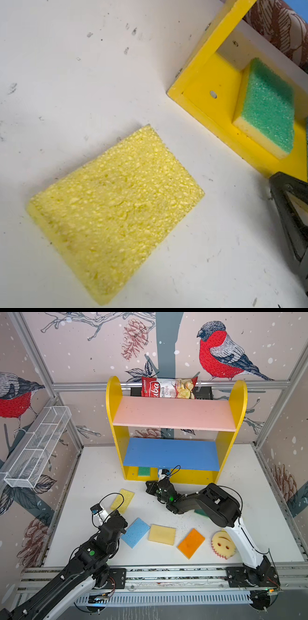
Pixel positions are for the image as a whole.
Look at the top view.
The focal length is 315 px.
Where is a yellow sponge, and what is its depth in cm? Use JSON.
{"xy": [116, 213], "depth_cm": 21.7}
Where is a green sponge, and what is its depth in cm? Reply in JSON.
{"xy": [266, 108], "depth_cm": 35.6}
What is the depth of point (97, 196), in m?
0.216
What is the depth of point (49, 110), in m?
0.248
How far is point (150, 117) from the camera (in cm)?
30.2
